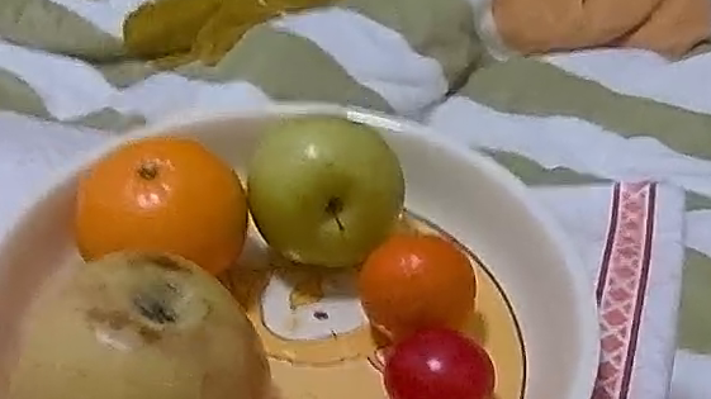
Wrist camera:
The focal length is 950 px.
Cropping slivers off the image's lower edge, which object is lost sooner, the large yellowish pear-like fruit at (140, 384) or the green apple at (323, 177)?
the large yellowish pear-like fruit
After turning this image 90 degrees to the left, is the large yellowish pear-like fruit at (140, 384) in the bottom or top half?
bottom
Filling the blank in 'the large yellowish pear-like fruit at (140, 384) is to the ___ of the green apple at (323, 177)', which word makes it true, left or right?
left
